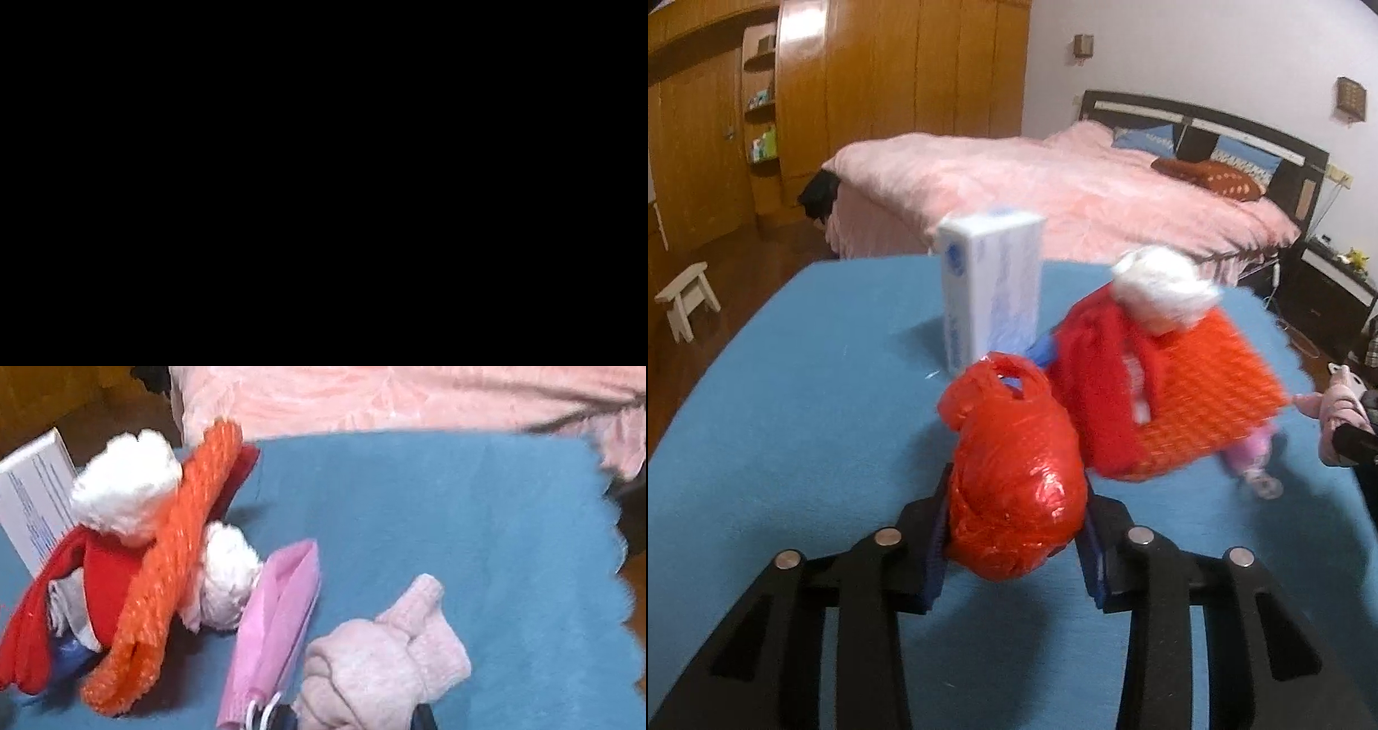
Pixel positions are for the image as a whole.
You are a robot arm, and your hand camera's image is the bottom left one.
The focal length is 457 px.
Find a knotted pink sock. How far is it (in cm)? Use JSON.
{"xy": [372, 693], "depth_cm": 11.3}
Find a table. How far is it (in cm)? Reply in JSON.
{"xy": [499, 536], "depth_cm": 25.5}
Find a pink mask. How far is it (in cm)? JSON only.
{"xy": [276, 627], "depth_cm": 18.7}
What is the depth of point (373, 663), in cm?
11.9
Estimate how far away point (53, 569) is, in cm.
18.7
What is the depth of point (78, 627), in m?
0.19
